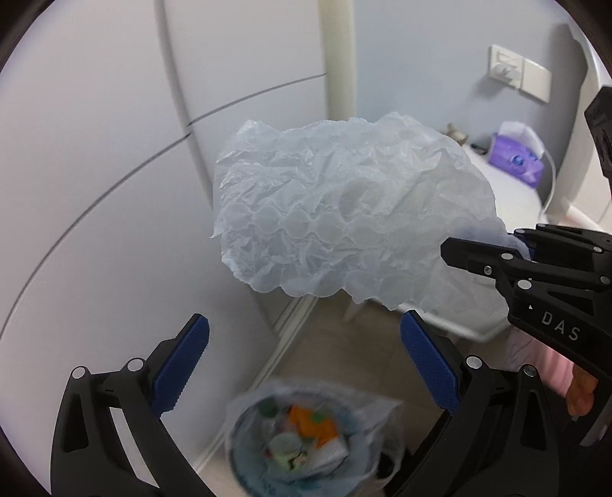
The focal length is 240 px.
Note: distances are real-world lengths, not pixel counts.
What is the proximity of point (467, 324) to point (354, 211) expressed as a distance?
436 millimetres

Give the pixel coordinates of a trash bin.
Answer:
[306,436]

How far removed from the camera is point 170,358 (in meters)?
0.070

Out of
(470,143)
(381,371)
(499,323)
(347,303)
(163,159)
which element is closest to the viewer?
(163,159)

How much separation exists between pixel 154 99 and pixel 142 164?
0.065 m

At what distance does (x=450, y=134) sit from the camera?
43.0 centimetres

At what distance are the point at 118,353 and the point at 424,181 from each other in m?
0.346

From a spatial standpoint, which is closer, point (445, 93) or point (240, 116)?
point (240, 116)

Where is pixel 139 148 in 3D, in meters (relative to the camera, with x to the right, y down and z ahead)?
(-0.155, -0.095, 0.168)

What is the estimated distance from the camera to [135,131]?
0.513ft

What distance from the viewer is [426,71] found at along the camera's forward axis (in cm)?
37.2

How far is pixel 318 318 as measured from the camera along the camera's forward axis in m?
0.781

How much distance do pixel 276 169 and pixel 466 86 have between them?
1.773 feet

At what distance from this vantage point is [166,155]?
0.202 metres

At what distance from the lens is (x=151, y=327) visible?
242 millimetres

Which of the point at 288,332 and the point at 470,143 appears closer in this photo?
the point at 470,143

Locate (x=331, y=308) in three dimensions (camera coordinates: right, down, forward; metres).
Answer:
(0.096, 0.211, 0.804)

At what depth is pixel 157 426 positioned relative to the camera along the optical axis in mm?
40
